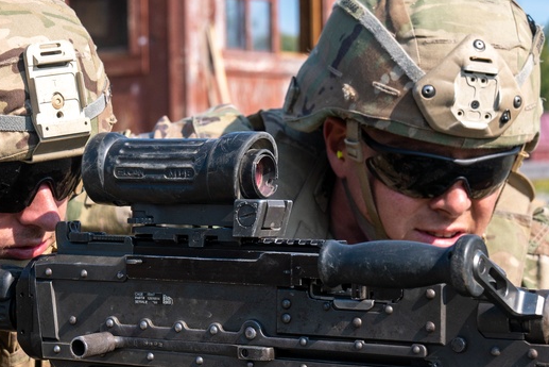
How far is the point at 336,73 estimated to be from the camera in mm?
3999

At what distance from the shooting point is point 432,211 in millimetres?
3745

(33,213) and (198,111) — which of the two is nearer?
(33,213)

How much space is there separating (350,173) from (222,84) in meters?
10.1

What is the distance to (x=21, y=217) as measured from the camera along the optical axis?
3280 mm

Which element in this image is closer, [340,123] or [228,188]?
[228,188]

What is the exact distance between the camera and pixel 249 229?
258 cm

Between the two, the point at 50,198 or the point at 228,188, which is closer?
the point at 228,188

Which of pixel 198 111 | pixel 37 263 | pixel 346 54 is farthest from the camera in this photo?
pixel 198 111

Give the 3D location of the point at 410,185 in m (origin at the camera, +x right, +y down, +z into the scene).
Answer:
(0.44, 0.01, 3.74)

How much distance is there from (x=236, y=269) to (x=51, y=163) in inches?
37.8

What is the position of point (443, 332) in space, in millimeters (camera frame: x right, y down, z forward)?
(354, 313, 2411)

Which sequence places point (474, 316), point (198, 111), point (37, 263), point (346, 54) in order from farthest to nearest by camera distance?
point (198, 111) → point (346, 54) → point (37, 263) → point (474, 316)

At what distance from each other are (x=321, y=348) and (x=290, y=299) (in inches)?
5.1

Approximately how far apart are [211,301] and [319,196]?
63.2 inches

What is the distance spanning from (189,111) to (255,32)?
1.95 m

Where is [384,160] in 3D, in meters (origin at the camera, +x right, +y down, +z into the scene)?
(0.36, -0.08, 3.80)

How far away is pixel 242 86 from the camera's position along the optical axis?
15.1 metres

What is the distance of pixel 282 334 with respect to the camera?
101 inches

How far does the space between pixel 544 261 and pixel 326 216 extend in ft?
2.58

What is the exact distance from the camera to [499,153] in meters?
3.75

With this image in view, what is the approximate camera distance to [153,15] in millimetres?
14395

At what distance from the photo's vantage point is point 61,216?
11.2 feet
